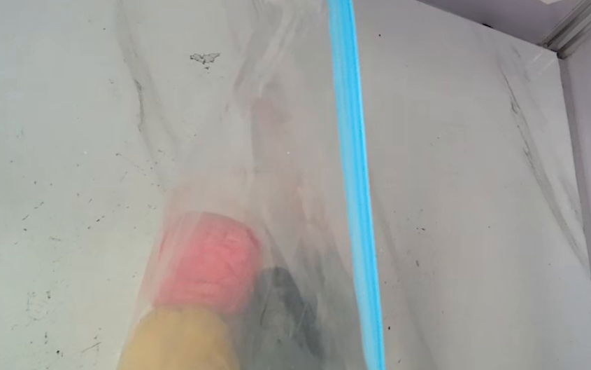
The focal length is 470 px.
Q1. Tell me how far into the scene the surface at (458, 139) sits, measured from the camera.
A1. Around 52.7 centimetres.

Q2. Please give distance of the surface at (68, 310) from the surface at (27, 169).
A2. Around 11.0 centimetres.

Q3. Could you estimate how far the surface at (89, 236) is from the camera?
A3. Around 40.4 centimetres.

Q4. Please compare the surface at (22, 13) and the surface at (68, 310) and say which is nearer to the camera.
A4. The surface at (68, 310).

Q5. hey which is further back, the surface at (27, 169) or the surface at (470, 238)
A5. The surface at (470, 238).

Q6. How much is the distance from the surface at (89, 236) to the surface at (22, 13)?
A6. Around 20.3 centimetres.

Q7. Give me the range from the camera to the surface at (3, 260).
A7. Around 38.6 centimetres.

